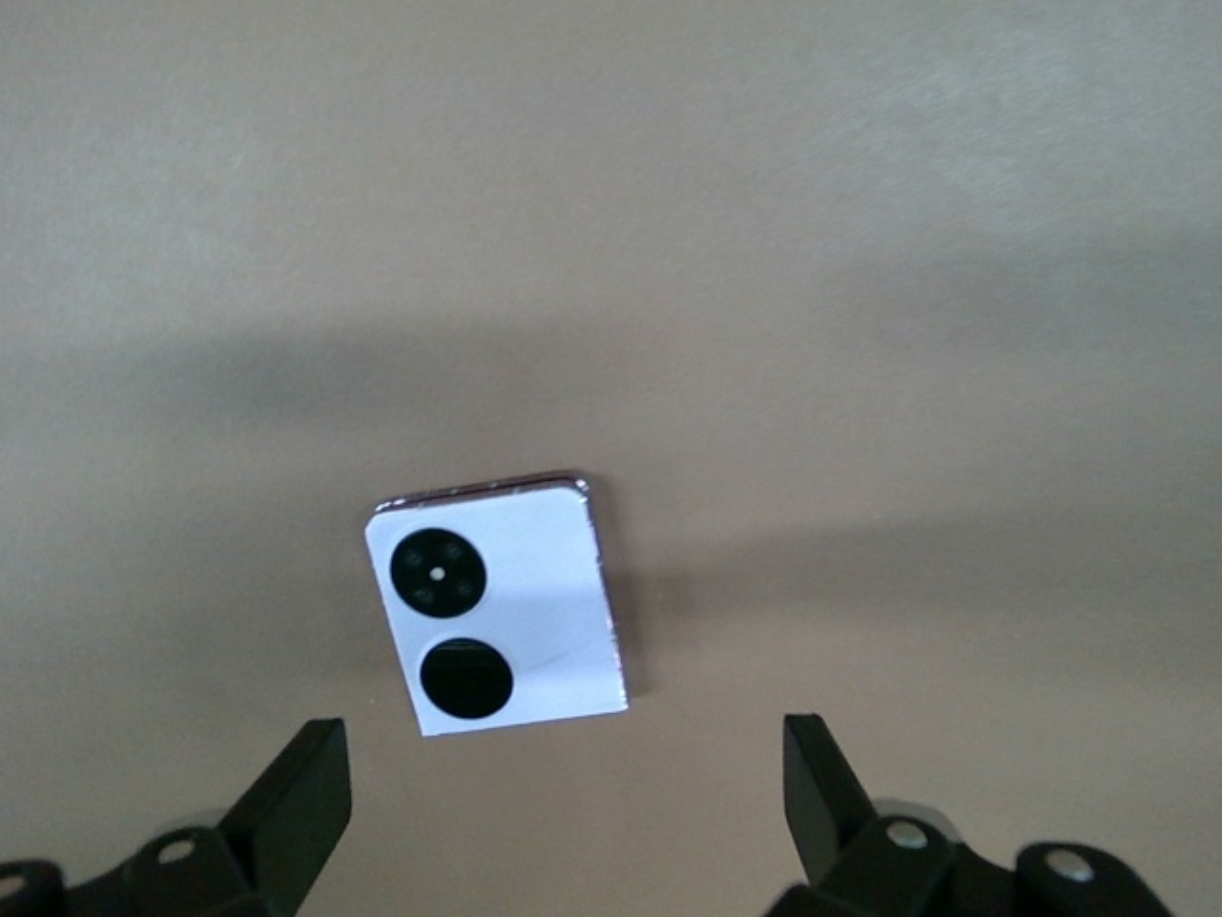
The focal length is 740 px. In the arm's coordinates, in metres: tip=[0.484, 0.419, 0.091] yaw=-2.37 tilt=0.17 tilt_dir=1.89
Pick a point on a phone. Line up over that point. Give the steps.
Phone: pixel (485, 568)
Where the gripper would land: (597, 585)
Offset right in the picture ~ -0.035 m
Offset up in the picture ~ 0.007 m
Picture right, in the arm's axes = (cos(yaw), sin(yaw)) = (cos(-2.37), sin(-2.37)) = (-0.717, -0.697)
Picture up, in the arm's axes = (-sin(yaw), cos(yaw)) = (0.697, -0.717)
Move = offset right * picture right + offset up * picture up = -0.035 * (-0.717, -0.697) + 0.007 * (0.697, -0.717) = (0.030, 0.019) m
New position = tip + move = (0.484, 0.419) + (0.030, 0.019) = (0.514, 0.438) m
Distance to move = sqrt(0.030**2 + 0.019**2) = 0.036 m
Lined up before the move (within 0.02 m)? 0.036 >= 0.02, so no
